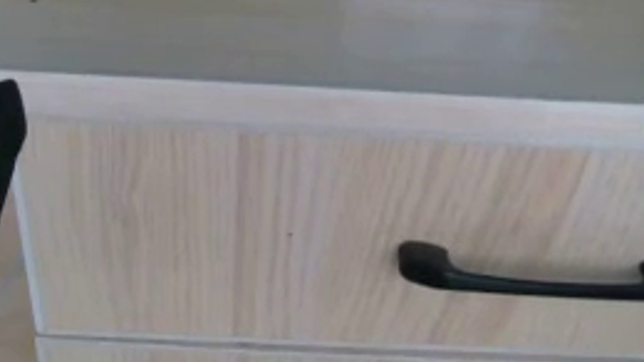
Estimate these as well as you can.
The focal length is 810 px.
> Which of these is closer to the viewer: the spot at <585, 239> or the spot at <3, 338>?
The spot at <585, 239>
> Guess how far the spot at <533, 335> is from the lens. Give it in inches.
16.0 inches
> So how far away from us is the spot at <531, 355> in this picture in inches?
16.4 inches
